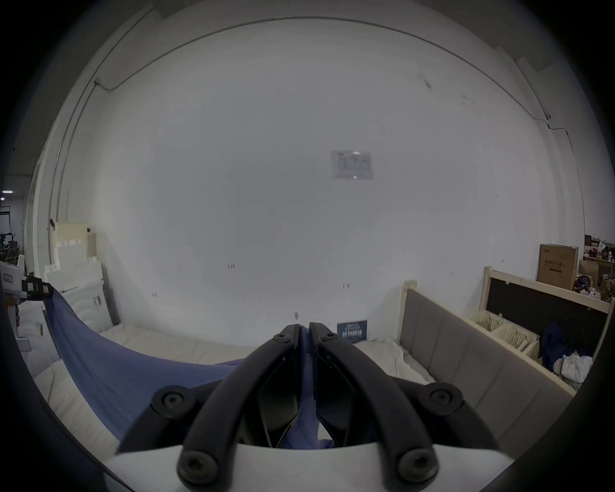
Depth of point (274, 350) from the viewer in cm? Leave out the unit.

7.4

Between point (274, 350) and point (372, 241), what's the distance in cm? Leave out the unit.

91.8

What distance is point (172, 260) from the camera at in cm? Leave out the unit.

91.4

What's the straight distance from point (172, 169) over to point (177, 121) in cm? Leave out the unit.

38.0

I'd like the distance from the camera to point (172, 169). Measure in cm. Leave out the unit.

87.3

How far from the camera would you say point (209, 198) is in cm? Leave out the unit.

89.4

